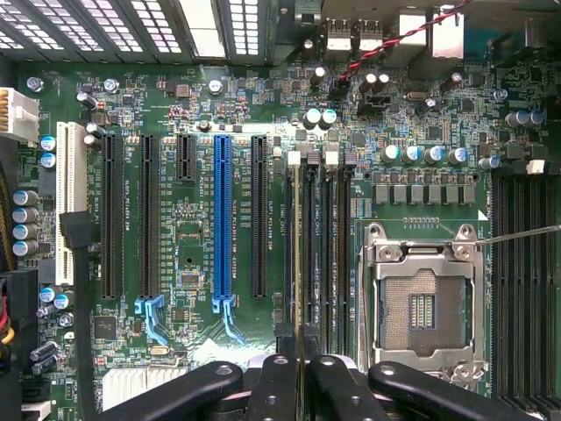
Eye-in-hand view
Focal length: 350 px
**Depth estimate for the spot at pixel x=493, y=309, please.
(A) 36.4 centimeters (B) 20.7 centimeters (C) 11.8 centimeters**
(B)

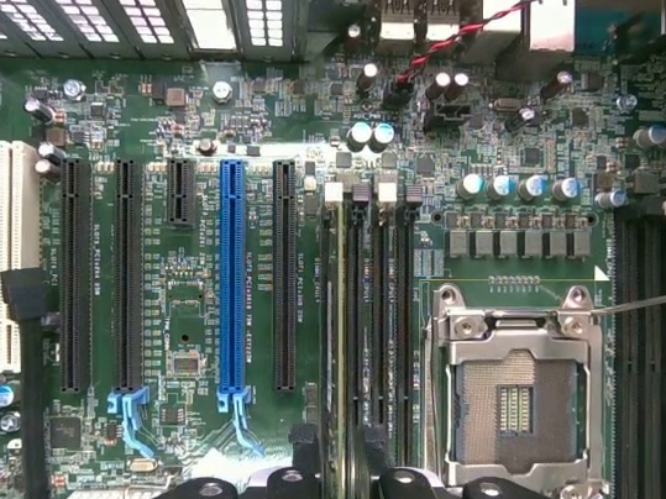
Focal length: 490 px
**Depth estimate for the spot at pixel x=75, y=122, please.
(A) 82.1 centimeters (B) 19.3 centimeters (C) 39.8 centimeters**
(B)

